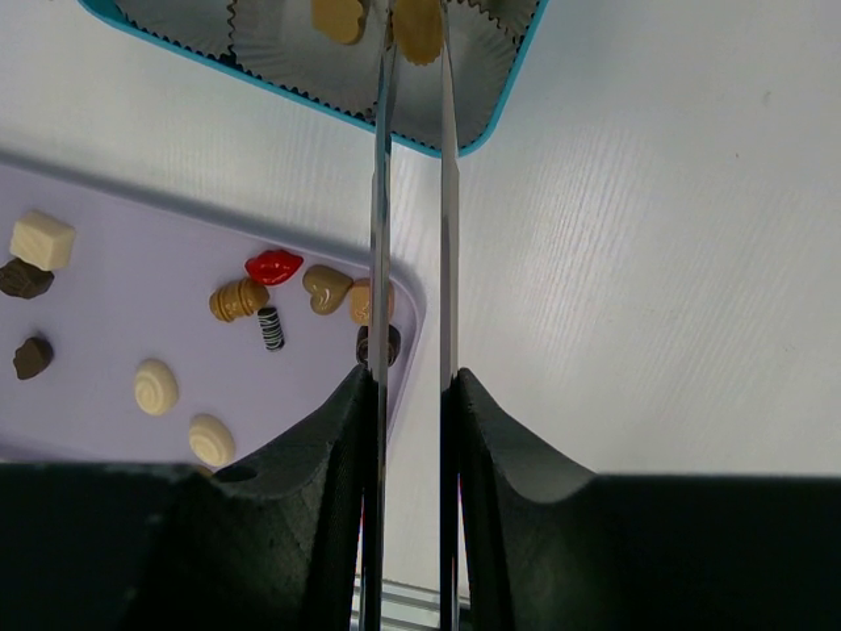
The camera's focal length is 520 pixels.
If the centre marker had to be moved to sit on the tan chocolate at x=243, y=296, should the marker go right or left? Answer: left
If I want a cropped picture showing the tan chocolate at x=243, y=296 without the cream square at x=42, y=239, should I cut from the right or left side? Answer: left
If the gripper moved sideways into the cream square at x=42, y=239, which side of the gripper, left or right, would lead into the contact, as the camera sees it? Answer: left
